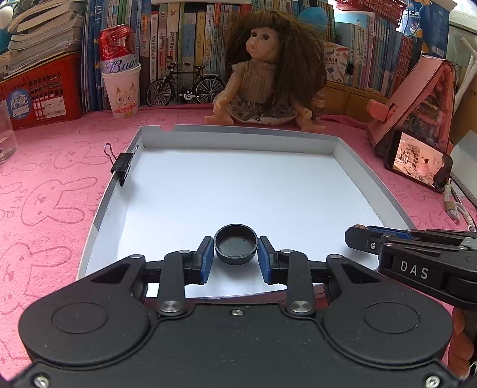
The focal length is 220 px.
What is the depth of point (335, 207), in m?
0.243
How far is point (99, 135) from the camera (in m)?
0.321
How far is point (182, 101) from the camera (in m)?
0.442
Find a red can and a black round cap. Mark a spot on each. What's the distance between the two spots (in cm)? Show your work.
Red can: pixel (117, 47), depth ≈ 28.4 cm
Black round cap: pixel (235, 248), depth ≈ 16.9 cm
Gap in the image plane ≈ 35.2 cm
Depth gap = 28.4 - 16.9 = 11.5 cm
Total distance = √(gap in the image plane² + depth gap²) = √(35.2² + 11.5²) = 37.0 cm
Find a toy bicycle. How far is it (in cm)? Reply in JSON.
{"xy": [185, 87], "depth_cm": 43.5}
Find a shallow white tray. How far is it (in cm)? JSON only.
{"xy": [238, 136], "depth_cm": 30.5}
